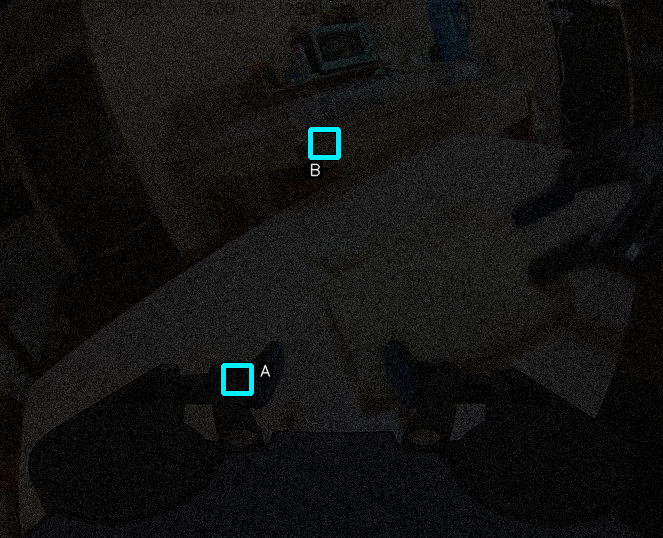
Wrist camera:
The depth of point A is 0.094 metres.
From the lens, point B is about 0.389 metres away.
